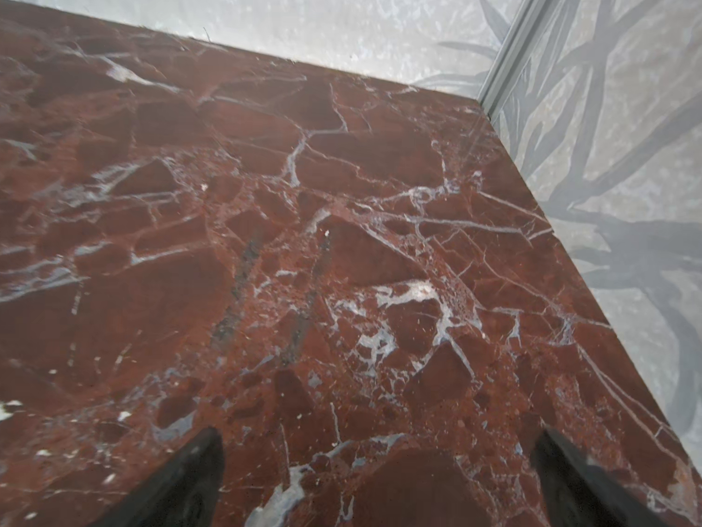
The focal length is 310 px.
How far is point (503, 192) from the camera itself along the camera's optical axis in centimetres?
34.2

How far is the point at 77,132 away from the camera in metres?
0.27

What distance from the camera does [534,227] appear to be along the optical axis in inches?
12.50

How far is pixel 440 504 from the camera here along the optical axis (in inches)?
6.43

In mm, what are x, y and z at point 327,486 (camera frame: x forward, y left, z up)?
(160, 11, -106)

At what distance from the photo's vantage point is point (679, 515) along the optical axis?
17.9 cm

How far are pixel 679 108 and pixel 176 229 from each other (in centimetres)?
43.6

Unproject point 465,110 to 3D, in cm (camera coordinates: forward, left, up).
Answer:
(44.1, -16.6, 20.7)

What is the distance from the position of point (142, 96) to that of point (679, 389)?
0.54 metres

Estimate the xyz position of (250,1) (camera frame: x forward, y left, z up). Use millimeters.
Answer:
(401, 123, 306)

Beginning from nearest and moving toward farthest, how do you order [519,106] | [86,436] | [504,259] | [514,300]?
[86,436] → [514,300] → [504,259] → [519,106]

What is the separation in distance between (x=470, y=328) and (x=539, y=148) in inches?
12.77

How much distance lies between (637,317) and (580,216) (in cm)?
12.2

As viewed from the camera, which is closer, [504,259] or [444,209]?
[504,259]

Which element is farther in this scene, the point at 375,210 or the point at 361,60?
the point at 361,60

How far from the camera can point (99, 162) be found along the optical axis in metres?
0.25

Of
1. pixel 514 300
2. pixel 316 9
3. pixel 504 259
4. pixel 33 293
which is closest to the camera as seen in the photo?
pixel 33 293

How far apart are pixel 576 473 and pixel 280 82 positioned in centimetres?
41.4

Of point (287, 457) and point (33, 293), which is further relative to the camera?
point (33, 293)

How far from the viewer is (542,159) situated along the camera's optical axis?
16.27 inches

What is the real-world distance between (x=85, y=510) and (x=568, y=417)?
10.57 inches

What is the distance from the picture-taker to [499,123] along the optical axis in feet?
1.65

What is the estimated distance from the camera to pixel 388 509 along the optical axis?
0.16 metres
